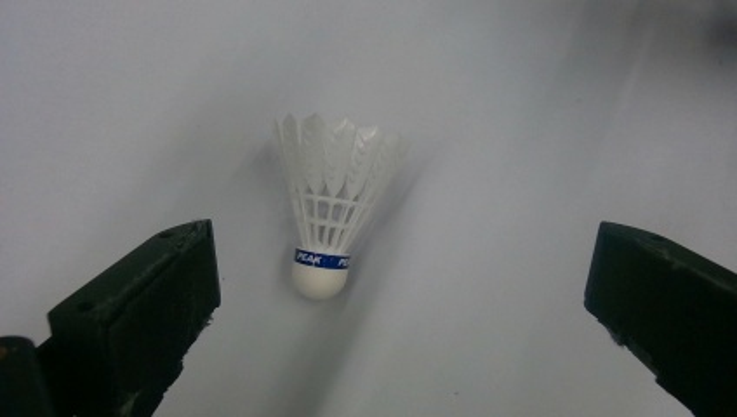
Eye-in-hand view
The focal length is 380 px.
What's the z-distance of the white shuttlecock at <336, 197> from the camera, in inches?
approx. 6.4 inches
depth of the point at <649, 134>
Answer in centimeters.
approx. 23.1 centimeters
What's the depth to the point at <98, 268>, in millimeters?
approx. 185 millimeters
